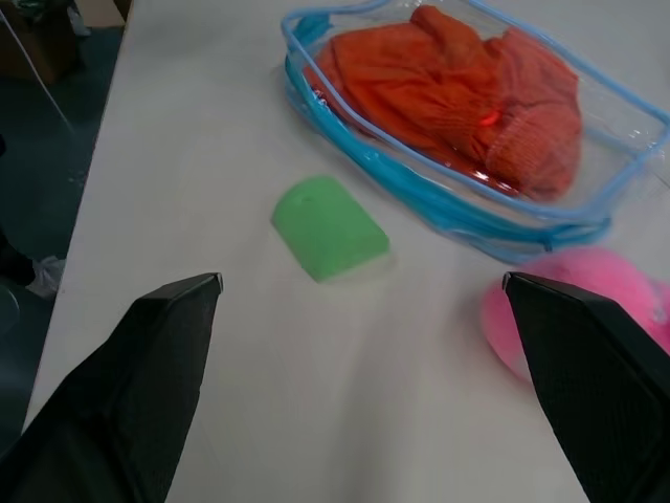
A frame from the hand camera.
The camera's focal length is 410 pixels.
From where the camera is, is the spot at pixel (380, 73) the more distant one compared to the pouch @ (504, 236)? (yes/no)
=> yes
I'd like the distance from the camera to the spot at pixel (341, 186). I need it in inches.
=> 10.2 inches
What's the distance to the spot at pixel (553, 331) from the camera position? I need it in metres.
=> 0.081 metres
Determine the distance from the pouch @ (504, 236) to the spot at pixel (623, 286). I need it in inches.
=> 3.0 inches
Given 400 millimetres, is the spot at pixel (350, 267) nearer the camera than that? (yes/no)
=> yes
